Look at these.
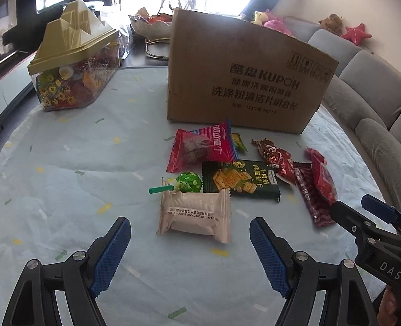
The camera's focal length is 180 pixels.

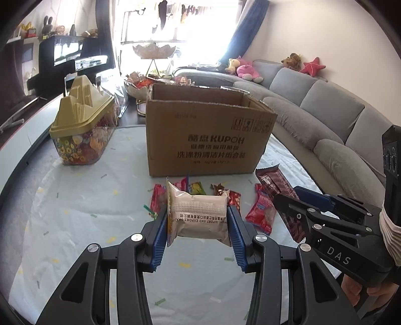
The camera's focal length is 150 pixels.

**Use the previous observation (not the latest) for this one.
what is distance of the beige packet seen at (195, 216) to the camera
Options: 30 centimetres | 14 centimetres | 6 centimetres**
14 centimetres

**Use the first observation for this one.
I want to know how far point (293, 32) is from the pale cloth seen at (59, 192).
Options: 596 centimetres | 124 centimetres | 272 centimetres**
272 centimetres

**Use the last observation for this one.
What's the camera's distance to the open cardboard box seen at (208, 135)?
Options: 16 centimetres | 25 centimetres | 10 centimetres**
25 centimetres

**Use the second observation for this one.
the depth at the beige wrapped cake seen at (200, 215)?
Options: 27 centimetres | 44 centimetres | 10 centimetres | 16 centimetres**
10 centimetres

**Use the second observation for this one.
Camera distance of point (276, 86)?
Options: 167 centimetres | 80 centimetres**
167 centimetres

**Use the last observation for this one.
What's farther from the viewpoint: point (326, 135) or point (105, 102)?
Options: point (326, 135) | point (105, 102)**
point (326, 135)

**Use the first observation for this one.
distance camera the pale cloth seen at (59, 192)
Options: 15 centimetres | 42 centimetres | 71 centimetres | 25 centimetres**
15 centimetres

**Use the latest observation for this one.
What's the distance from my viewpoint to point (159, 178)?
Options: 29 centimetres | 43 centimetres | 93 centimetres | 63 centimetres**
29 centimetres

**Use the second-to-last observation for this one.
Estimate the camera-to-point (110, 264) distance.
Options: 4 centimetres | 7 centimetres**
7 centimetres

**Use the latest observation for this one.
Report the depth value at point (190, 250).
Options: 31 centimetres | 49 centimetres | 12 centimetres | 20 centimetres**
20 centimetres

